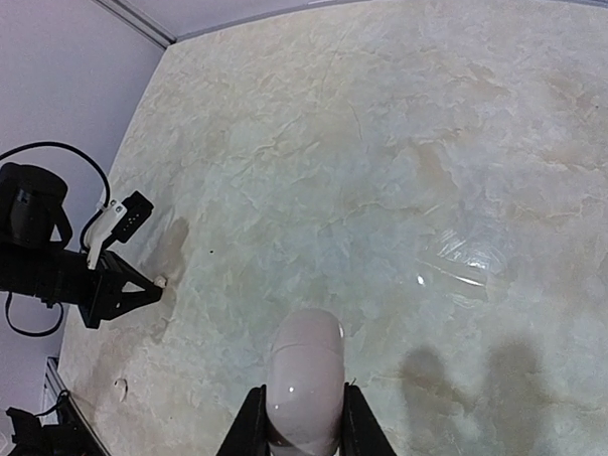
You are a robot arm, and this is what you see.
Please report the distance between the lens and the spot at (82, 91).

52.2 centimeters.

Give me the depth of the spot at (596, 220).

18.6 centimeters.

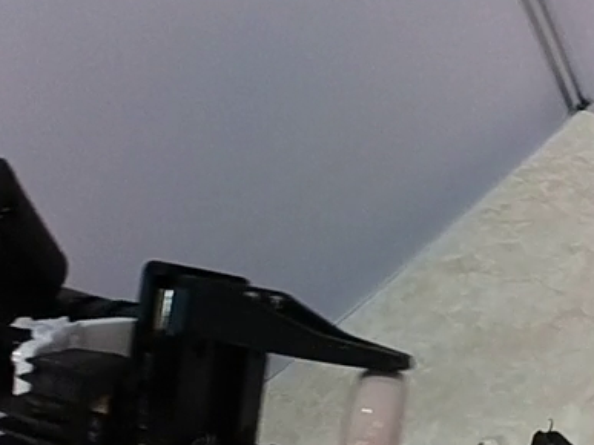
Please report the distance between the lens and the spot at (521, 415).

42.3 centimeters.

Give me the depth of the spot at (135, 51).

52.0 centimeters.

